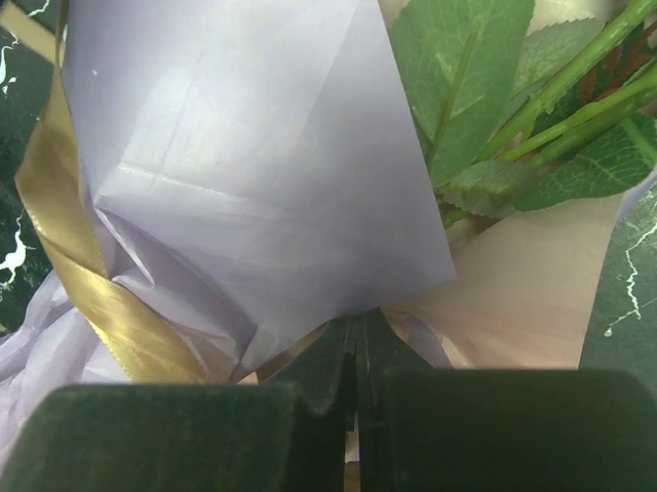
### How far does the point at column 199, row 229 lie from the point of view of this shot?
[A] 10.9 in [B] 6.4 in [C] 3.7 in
[C]

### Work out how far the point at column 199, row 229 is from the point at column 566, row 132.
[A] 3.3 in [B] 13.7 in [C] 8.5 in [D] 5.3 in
[A]

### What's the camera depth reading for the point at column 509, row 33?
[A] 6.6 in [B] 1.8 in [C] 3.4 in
[C]

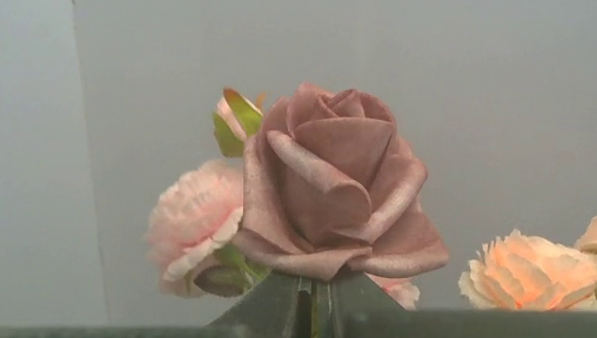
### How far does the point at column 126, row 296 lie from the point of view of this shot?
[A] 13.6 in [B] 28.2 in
[B]

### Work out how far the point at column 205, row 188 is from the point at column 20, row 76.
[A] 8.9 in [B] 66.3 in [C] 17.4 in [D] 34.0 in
[C]

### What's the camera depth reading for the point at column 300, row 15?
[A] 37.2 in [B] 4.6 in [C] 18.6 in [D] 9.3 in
[C]

